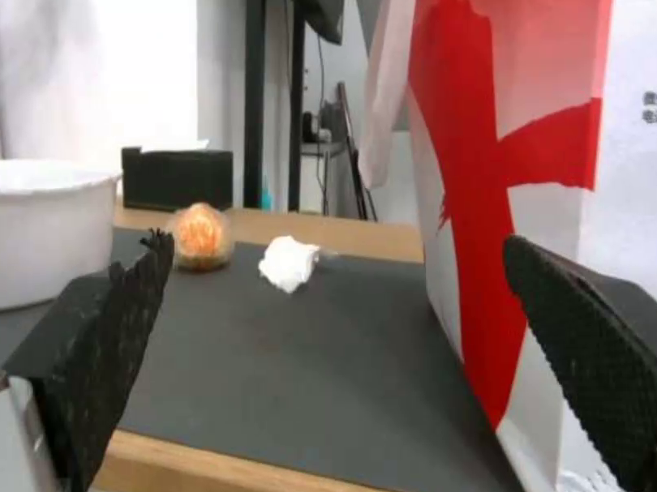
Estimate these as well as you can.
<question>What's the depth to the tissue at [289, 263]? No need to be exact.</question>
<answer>Somewhere near 50 cm.</answer>
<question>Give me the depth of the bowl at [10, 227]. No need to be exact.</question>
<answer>The bowl at [10, 227] sits about 34 cm away.</answer>
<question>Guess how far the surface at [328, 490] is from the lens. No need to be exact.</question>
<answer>The camera is 22 cm from the surface at [328, 490].</answer>
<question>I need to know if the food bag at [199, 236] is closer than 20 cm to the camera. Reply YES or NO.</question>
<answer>NO.</answer>
